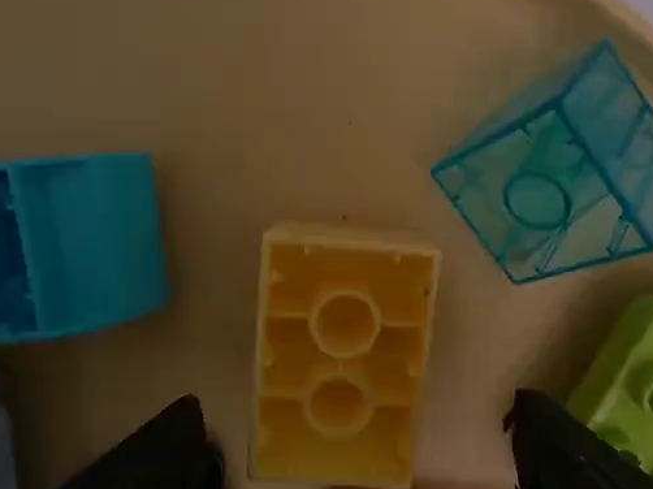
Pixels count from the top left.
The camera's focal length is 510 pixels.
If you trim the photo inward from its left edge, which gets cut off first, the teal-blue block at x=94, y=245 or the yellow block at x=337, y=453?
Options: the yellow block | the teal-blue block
the teal-blue block
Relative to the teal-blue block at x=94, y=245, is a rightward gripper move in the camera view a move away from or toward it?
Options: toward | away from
away from
